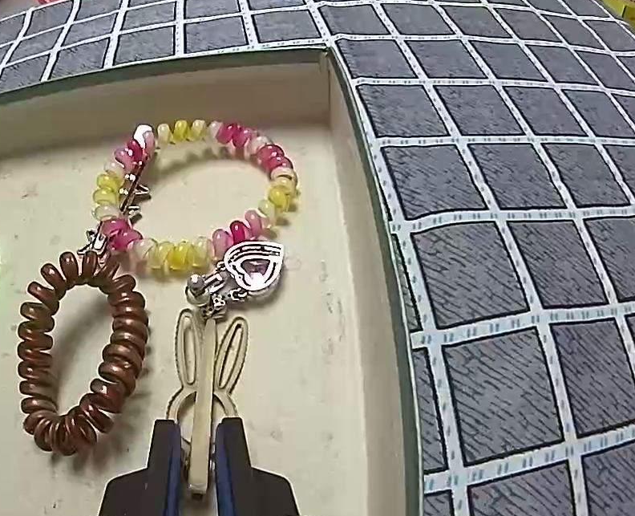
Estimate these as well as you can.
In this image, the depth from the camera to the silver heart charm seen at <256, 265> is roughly 154 millimeters.
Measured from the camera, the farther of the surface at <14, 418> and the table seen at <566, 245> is the table seen at <566, 245>.
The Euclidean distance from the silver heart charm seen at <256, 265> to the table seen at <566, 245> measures 119 millimeters.
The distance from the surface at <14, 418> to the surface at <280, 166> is 126 millimeters.
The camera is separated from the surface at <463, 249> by 170 millimeters.
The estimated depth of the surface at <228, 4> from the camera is 278 millimeters.
